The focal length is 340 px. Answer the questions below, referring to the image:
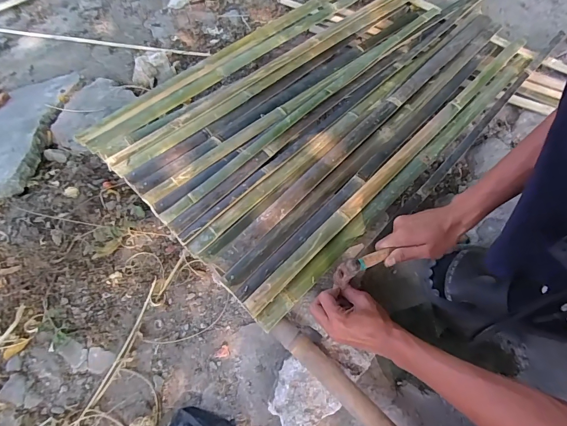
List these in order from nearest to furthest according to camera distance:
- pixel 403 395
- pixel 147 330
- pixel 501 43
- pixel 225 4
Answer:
pixel 403 395
pixel 147 330
pixel 501 43
pixel 225 4

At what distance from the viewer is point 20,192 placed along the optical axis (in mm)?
733

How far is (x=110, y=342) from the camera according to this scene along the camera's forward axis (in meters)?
0.634

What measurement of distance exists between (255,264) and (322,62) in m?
0.555

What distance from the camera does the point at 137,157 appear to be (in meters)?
0.704

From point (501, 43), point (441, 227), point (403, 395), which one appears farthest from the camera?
point (501, 43)

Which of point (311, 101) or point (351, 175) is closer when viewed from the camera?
point (351, 175)

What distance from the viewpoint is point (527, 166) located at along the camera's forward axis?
445 millimetres

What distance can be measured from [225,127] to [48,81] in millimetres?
598

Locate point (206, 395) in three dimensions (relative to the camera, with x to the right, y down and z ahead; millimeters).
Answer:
(-125, 303, 590)

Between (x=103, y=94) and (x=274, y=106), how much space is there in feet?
1.428

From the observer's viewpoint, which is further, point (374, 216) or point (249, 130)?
point (249, 130)

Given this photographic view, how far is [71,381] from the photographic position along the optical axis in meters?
0.608

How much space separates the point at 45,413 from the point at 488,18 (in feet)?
4.318

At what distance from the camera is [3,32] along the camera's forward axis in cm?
115.4

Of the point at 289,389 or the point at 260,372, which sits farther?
the point at 260,372

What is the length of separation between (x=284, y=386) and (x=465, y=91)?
731 millimetres

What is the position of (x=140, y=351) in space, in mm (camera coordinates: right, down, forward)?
(-246, 241, 626)

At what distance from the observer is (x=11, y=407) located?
58.3 cm

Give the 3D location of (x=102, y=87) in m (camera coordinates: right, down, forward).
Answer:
(-0.449, -0.317, 0.892)

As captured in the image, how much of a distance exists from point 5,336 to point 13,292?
0.238 ft

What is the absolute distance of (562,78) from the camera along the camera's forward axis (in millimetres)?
772

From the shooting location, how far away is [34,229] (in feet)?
2.207
